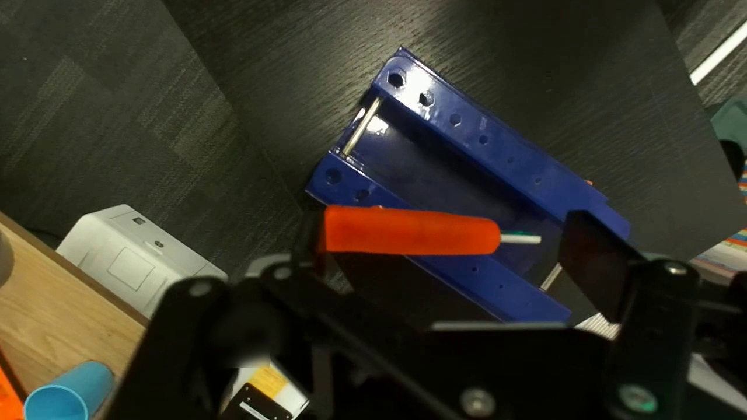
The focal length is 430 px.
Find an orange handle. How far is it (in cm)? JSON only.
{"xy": [364, 229], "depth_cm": 17.5}
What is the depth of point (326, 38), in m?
0.333
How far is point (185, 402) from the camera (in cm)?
7.4
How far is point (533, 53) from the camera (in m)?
0.340
